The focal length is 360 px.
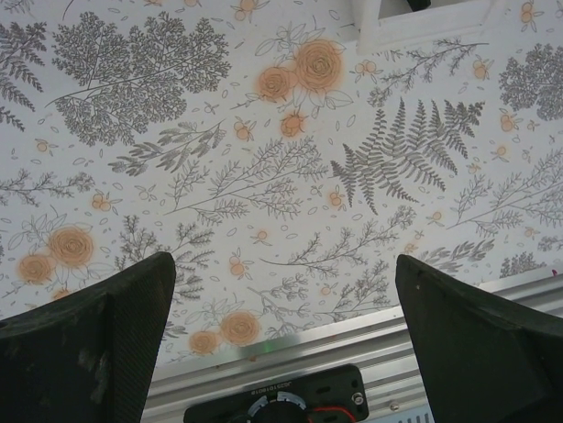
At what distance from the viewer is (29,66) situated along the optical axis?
0.976 feet

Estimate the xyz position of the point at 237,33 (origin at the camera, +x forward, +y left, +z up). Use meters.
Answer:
(0.308, 0.038, 0.152)

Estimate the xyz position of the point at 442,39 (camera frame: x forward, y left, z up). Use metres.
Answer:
(0.325, -0.146, 0.156)

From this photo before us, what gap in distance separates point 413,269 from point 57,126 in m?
0.317

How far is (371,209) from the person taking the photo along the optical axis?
0.357 metres

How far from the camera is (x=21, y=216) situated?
1.065 feet

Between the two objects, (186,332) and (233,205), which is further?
(186,332)

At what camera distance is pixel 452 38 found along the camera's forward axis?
0.326m

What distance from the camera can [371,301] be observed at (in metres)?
0.381

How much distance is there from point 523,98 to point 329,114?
19.1 cm

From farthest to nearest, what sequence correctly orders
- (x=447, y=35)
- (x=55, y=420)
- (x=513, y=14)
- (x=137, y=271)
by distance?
(x=513, y=14) → (x=447, y=35) → (x=137, y=271) → (x=55, y=420)

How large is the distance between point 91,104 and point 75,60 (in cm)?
3.6

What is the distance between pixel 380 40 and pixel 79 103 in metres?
0.258

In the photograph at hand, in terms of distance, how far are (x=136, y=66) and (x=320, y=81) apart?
0.526ft

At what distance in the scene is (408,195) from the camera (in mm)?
357

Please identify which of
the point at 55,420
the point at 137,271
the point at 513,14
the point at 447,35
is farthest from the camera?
the point at 513,14

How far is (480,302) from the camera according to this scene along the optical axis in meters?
0.093

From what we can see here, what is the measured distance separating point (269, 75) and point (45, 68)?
0.188m

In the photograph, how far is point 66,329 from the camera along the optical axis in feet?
0.239

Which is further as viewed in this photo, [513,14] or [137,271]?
[513,14]

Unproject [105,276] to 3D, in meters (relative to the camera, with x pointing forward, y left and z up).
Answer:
(0.346, 0.171, -0.063)

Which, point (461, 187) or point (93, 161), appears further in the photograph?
point (461, 187)

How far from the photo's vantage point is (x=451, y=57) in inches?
12.98
